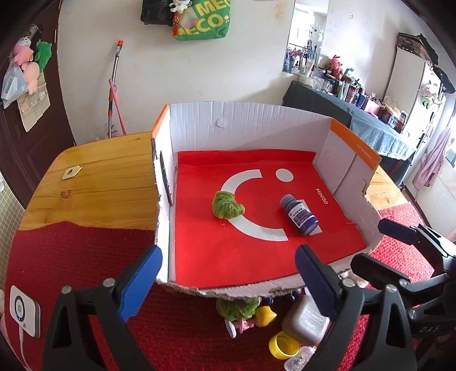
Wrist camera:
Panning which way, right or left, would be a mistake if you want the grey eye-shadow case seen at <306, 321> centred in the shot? left
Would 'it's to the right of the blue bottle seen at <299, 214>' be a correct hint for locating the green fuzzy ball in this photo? no
